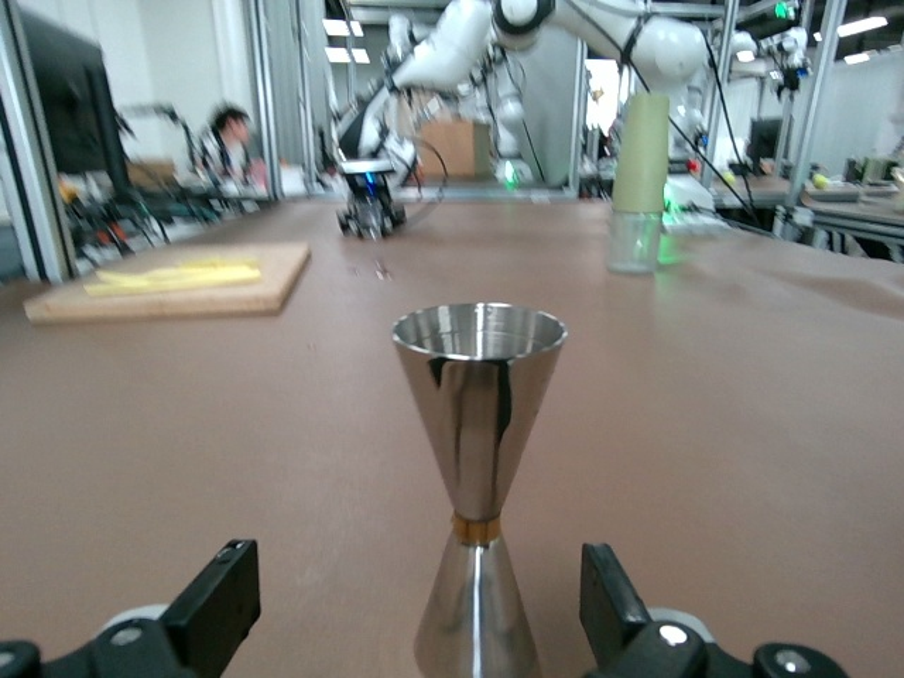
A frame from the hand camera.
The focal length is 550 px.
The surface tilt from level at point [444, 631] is 61°.
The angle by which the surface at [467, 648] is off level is 53°.
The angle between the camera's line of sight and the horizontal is 19°.
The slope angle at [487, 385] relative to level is 78°.
